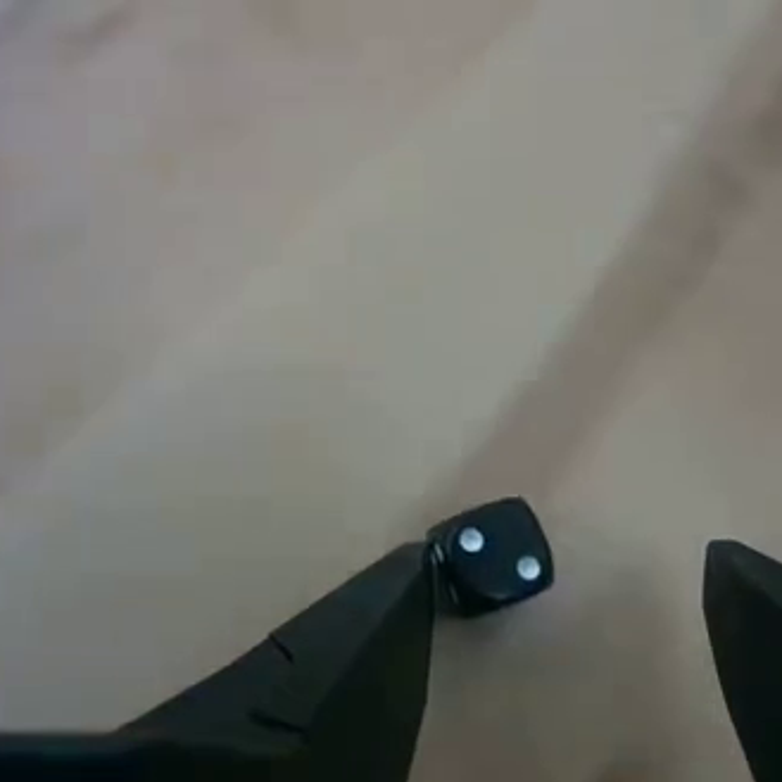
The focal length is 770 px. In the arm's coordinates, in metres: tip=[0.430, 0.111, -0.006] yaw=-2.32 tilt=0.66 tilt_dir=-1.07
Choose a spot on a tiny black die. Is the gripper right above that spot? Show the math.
Tiny black die: pixel (493, 559)
Going straight down, the gripper lands at: (561, 574)
Offset right in the image ≈ -0.013 m
Offset up in the image ≈ 0.001 m
Image right, in the arm's axes = (cos(yaw), sin(yaw)) = (cos(-2.32), sin(-2.32)) = (-0.681, -0.732)
Image up, in the arm's axes = (-sin(yaw), cos(yaw)) = (0.732, -0.681)
Move = offset right * image right + offset up * image up = -0.013 * (-0.681, -0.732) + 0.001 * (0.732, -0.681) = (0.010, 0.009) m
Target = tip + move = (0.430, 0.111) + (0.010, 0.009) = (0.440, 0.120) m
Length of the move = sqrt(0.010^2 + 0.009^2) = 0.013 m
Lined up (within 0.02 m)? 0.013 < 0.02, so yes
